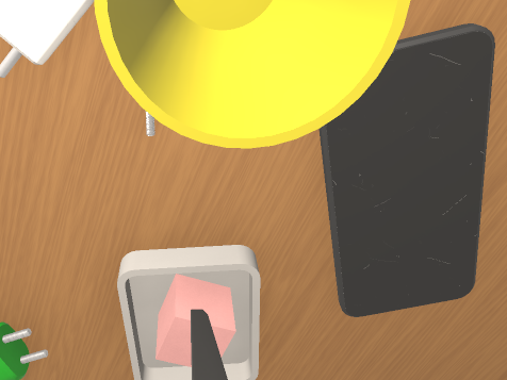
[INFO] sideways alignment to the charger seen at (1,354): 8.0 centimetres left
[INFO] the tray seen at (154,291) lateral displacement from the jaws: 0.6 centimetres right
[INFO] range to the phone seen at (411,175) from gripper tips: 17.6 centimetres
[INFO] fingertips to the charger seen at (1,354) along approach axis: 9.7 centimetres
